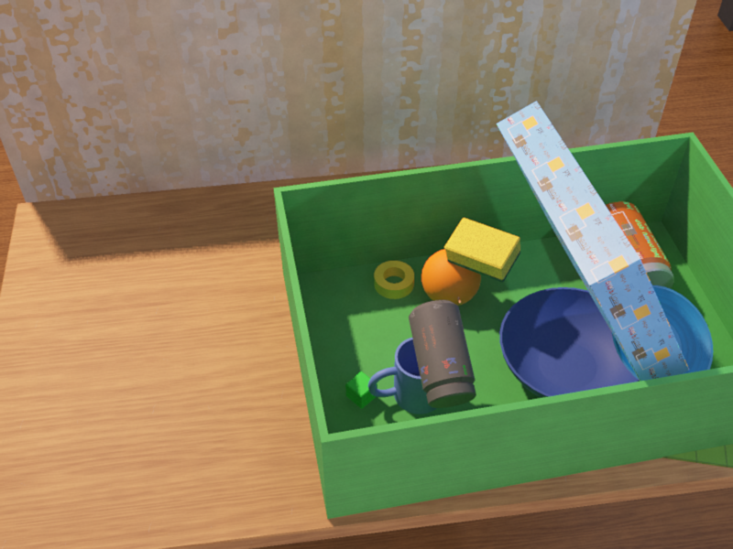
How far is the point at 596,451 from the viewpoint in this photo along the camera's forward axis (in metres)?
1.051

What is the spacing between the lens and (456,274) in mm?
1201

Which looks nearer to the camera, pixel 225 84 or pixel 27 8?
pixel 27 8

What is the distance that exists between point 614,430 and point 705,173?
421 mm

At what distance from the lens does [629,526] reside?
195.0cm

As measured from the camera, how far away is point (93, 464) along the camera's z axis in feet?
3.588

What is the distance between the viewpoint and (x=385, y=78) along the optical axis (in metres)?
1.408

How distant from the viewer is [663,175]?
1.299 m

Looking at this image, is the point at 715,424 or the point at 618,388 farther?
the point at 715,424

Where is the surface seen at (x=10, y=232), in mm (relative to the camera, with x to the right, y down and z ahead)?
(-1036, -121, 2573)

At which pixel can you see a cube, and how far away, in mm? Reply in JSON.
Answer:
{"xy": [359, 390], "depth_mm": 1128}

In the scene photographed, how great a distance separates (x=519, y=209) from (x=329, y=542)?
978 mm

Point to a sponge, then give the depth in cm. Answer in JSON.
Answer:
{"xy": [483, 250], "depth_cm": 116.5}

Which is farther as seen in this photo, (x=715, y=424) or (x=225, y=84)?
(x=225, y=84)

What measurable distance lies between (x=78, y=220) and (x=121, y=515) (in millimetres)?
525

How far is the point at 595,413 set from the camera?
0.983 meters

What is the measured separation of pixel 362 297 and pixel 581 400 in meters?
0.408

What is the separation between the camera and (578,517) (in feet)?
6.447

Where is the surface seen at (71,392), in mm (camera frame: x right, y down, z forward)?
(-388, 156, 1166)
